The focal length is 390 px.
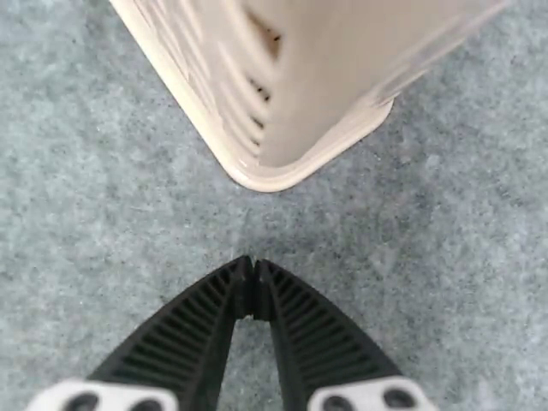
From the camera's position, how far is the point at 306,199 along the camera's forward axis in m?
0.142

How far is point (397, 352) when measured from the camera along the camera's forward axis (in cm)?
14.0

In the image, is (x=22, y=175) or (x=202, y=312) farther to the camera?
(x=22, y=175)

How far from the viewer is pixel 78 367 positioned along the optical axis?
12.8cm

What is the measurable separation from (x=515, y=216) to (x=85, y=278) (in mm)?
160

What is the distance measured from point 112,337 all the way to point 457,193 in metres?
0.135

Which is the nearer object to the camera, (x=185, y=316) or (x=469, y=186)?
(x=185, y=316)

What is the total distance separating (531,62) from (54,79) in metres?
0.186

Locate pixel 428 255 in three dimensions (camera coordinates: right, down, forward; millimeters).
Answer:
(55, 18, 145)

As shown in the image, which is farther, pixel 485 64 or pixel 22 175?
pixel 485 64

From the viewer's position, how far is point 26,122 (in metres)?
0.135

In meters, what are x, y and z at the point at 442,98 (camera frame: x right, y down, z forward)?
(0.063, -0.042, 0.153)

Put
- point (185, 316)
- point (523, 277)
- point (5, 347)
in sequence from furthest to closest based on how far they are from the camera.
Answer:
1. point (523, 277)
2. point (5, 347)
3. point (185, 316)

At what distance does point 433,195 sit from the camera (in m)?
0.148

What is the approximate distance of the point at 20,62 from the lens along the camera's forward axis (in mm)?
137

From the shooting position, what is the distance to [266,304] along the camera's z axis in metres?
0.117

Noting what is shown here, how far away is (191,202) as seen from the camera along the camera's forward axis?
138 millimetres

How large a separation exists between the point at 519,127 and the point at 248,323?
131 mm

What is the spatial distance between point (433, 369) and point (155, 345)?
102 millimetres

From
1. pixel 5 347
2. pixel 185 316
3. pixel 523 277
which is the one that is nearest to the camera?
pixel 185 316

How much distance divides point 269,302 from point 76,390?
0.055 meters

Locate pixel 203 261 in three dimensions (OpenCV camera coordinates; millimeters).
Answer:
(-28, 20, 136)

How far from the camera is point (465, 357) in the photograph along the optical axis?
0.142 metres
